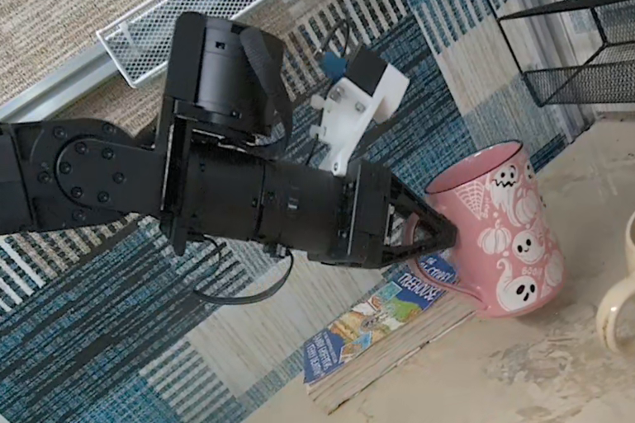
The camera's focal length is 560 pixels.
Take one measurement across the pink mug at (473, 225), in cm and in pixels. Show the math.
Physical span ≈ 13.4 cm
Endpoints: (453, 165), (504, 315)
Span in pixels = sqrt((504 - 453)^2 + (315 - 165)^2) = 158 px
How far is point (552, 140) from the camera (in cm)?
84.3
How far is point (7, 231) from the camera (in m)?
0.307
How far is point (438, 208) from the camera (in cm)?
44.3
